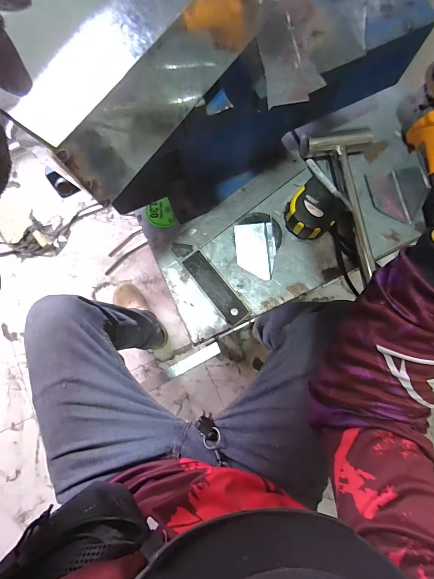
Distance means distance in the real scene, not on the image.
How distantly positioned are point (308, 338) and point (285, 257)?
15.3cm

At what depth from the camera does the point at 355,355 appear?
0.281 m

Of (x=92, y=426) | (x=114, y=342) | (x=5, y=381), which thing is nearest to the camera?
(x=92, y=426)

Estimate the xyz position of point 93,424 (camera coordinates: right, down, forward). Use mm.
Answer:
(-198, 217, 444)

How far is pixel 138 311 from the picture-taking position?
855 mm

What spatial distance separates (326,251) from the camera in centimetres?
49.5

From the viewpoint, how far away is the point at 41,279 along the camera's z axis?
1.025 m

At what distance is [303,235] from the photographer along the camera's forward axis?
1.570 feet

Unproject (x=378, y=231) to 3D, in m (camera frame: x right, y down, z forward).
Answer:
(0.298, -0.108, 0.509)

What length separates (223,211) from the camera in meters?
0.497

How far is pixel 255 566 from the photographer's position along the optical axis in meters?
0.130

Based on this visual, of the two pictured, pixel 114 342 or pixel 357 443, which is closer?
pixel 357 443

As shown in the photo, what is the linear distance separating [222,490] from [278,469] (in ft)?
0.320

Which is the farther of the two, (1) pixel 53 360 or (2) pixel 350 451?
(1) pixel 53 360

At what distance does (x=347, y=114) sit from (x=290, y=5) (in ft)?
0.835

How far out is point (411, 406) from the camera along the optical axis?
10.26 inches

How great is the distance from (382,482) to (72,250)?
1.114 meters

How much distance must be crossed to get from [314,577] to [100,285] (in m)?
1.034

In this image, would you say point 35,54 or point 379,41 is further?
point 379,41

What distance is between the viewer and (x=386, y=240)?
19.91 inches

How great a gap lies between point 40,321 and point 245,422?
39.5 cm

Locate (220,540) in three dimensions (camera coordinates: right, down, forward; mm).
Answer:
(2, 122, 135)

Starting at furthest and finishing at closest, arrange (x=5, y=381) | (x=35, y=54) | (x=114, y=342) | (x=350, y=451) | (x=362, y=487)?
(x=5, y=381), (x=114, y=342), (x=35, y=54), (x=350, y=451), (x=362, y=487)
